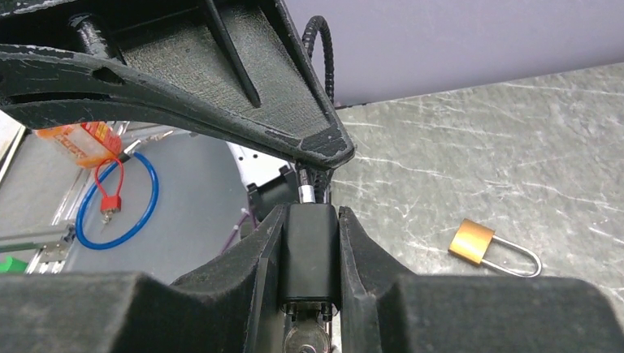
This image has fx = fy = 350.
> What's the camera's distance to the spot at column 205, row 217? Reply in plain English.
The distance from the camera to the spot at column 205, row 217 is 0.647 metres.
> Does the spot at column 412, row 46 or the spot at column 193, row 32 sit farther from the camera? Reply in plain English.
Of the two, the spot at column 412, row 46 and the spot at column 193, row 32, the farther is the spot at column 412, row 46.
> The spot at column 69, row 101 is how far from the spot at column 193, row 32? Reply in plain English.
distance from the spot at column 193, row 32 to the spot at column 69, row 101 is roughly 0.050 metres
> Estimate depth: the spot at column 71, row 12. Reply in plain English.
Looking through the camera, the spot at column 71, row 12 is about 0.109 metres away.
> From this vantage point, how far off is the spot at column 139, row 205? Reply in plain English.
In this image, the depth of the spot at column 139, row 205 is roughly 0.703 metres.
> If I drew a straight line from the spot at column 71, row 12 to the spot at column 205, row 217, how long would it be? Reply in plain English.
The estimated distance from the spot at column 205, row 217 to the spot at column 71, row 12 is 0.564 metres.
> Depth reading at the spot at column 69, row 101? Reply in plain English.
Along the camera's viewing axis, the spot at column 69, row 101 is 0.128 metres out.
